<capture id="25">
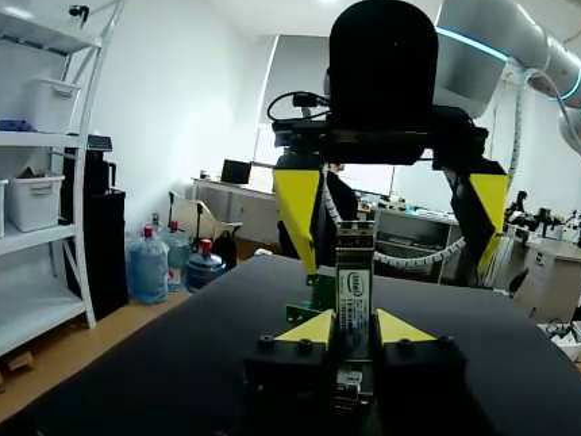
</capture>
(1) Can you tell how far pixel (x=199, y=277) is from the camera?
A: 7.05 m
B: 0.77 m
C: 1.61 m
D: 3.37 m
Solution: C
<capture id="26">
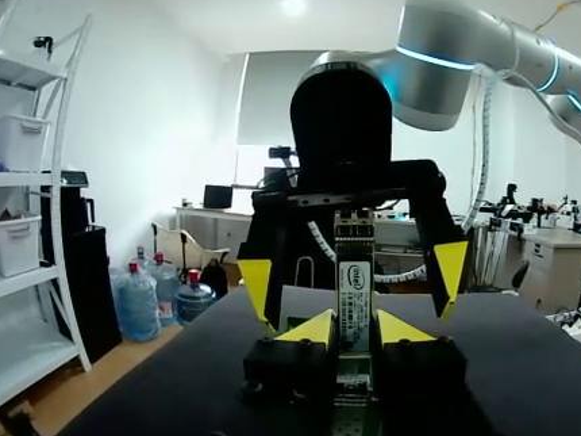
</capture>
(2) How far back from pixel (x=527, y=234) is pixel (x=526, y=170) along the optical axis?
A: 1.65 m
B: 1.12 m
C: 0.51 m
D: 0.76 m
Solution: D
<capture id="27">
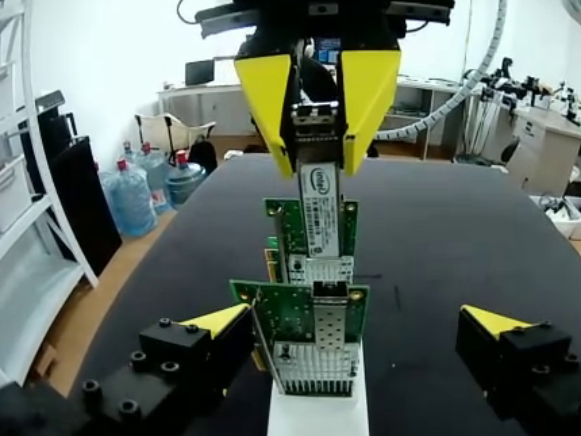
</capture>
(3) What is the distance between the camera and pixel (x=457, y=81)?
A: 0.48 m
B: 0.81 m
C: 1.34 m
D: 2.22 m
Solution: D
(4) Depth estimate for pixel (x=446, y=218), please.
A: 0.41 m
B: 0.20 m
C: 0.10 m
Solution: A
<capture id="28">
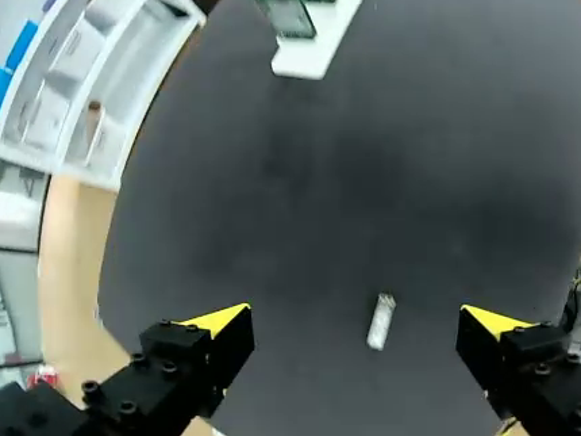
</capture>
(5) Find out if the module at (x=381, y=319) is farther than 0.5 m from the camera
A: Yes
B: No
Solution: B
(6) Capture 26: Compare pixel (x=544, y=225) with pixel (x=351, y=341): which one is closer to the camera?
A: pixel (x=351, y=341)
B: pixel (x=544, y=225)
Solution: A
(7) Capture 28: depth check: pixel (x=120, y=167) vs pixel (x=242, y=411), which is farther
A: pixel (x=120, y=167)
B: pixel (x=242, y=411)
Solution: A
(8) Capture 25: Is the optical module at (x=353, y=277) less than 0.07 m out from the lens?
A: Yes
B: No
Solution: B
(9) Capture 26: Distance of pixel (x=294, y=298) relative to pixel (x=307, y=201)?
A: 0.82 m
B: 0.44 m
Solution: B
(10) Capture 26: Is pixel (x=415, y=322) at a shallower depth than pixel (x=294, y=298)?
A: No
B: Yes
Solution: B
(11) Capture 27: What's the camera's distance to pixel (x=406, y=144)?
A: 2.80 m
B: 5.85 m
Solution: A
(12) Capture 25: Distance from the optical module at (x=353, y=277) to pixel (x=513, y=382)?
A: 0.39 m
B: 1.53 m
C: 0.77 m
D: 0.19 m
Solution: A
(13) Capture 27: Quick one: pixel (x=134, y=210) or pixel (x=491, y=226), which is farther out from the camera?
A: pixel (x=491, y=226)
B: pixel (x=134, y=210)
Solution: B
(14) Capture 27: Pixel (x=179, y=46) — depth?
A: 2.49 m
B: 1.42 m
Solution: A
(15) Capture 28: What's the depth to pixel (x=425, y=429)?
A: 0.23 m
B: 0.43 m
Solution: A
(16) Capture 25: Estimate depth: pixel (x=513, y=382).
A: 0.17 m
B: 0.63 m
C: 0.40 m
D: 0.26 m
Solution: D
